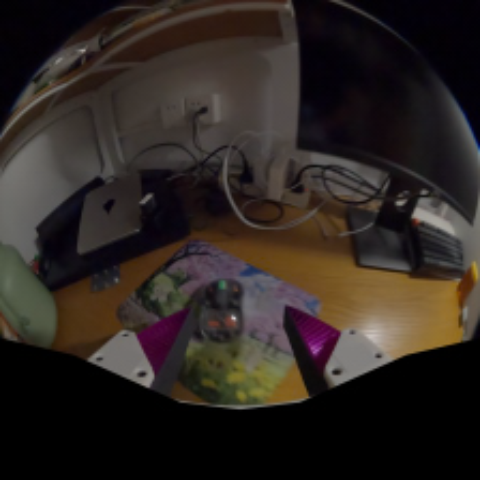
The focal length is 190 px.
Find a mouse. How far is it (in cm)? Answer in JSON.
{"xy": [221, 318], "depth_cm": 21.5}
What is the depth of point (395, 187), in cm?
28.6
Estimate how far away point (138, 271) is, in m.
0.308
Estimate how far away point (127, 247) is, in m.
0.308
